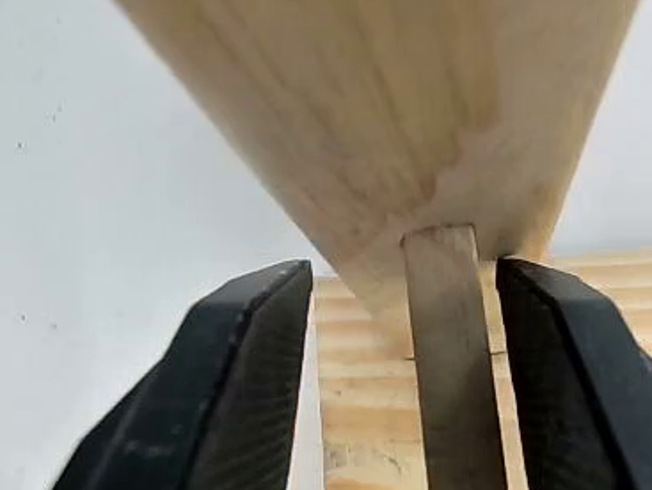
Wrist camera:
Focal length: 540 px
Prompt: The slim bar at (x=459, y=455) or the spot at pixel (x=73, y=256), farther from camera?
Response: spot at pixel (x=73, y=256)

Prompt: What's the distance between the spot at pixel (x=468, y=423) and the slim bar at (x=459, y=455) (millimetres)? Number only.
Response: 5

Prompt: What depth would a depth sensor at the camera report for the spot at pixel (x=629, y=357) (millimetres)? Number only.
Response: 59

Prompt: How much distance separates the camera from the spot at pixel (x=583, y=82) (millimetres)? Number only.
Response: 64

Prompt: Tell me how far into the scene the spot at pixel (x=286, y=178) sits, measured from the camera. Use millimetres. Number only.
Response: 81

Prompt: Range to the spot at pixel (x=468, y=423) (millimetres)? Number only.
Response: 83

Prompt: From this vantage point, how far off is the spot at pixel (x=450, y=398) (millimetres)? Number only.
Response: 85

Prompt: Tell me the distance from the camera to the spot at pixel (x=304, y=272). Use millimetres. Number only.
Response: 96

